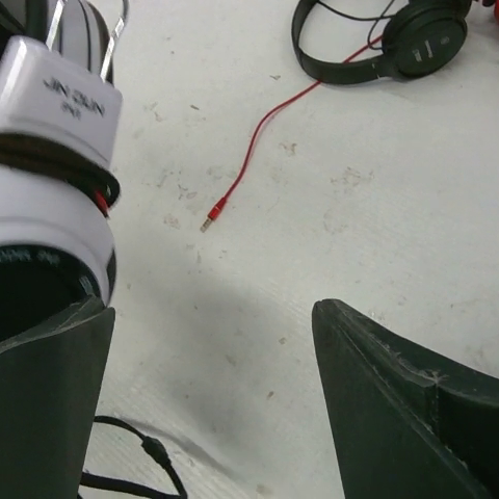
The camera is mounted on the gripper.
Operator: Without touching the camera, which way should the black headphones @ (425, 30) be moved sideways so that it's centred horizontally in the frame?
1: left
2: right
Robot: 1
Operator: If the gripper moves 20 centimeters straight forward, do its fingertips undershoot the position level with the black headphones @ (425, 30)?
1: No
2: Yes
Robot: 2
